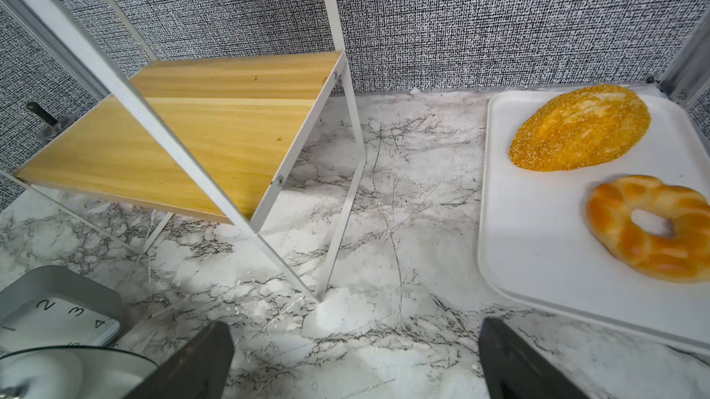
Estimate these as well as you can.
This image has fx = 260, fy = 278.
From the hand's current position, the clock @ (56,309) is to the left.
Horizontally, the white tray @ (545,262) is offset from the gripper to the right.
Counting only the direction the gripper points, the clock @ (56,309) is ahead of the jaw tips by 11.9 centimeters.
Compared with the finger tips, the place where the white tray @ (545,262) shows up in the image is higher.
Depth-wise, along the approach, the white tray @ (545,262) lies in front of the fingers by 15.1 centimeters.
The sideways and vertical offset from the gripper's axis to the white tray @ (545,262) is 19.6 centimeters right and 9.8 centimeters down.
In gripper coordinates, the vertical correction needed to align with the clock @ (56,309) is 13.1 centimeters down.
